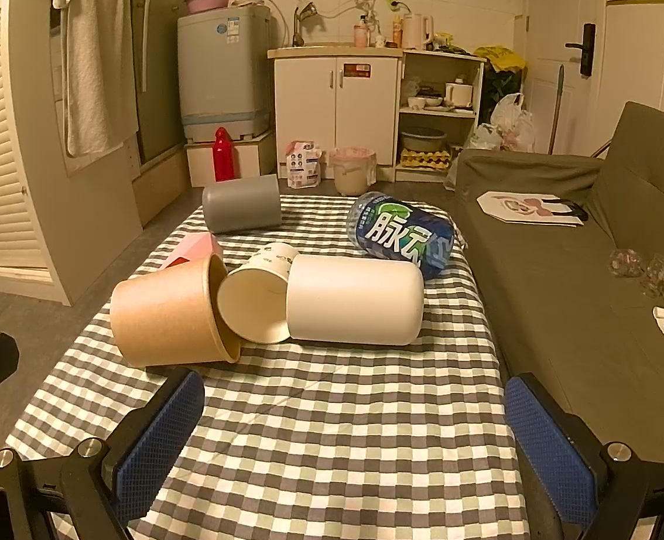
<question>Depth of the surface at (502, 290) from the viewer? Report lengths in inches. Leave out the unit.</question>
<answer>28.7</answer>
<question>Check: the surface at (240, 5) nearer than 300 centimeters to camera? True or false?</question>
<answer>true</answer>
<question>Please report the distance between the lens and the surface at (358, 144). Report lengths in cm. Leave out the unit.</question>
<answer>195.7</answer>
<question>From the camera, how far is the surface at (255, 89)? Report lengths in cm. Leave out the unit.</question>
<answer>177.0</answer>
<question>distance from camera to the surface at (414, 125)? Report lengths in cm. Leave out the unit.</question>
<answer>200.9</answer>
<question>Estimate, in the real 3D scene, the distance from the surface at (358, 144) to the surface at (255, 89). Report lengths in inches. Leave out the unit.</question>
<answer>26.1</answer>
